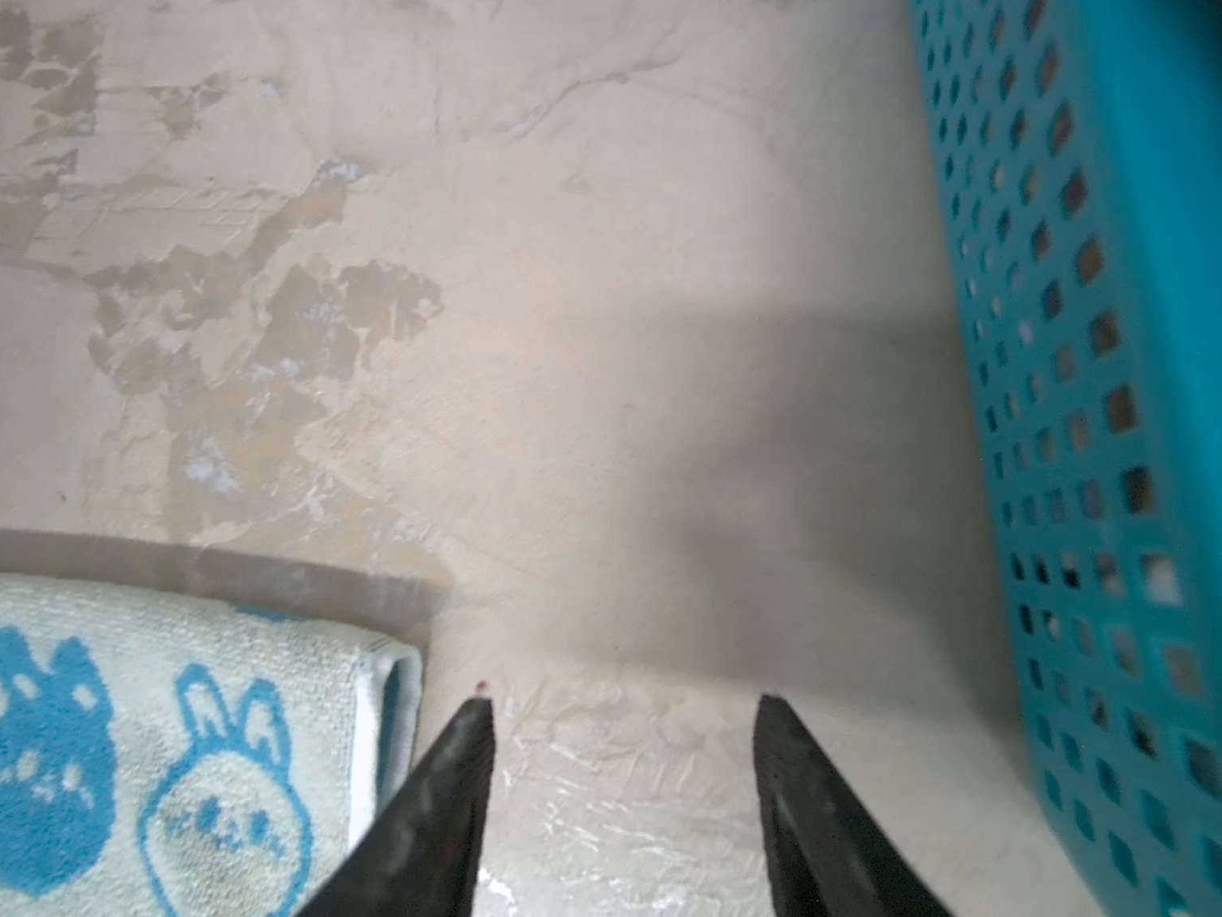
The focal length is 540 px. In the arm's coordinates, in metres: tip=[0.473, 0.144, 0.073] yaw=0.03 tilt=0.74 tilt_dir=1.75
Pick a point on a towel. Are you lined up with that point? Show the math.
Towel: pixel (127, 751)
Where the gripper would land if lowered straight down: (645, 684)
Error right in the picture ≈ -0.150 m
Error up in the picture ≈ -0.019 m
Picture right, in the arm's axes = (cos(yaw), sin(yaw)) = (cos(0.03), sin(0.03)) = (1.000, 0.030)
Picture up, in the arm's axes = (-sin(yaw), cos(yaw)) = (-0.030, 1.000)
Move = error right × picture right + error up × picture up = -0.150 × (1.000, 0.030) + (-0.019) × (-0.030, 1.000) = (-0.149, -0.024) m
Target = tip + move = (0.473, 0.144) + (-0.149, -0.024) = (0.324, 0.120) m
Distance to move = √((-0.149)² + (-0.024)²) = 0.151 m
Lined up (within 0.02 m)? 0.151 ≥ 0.02, so no
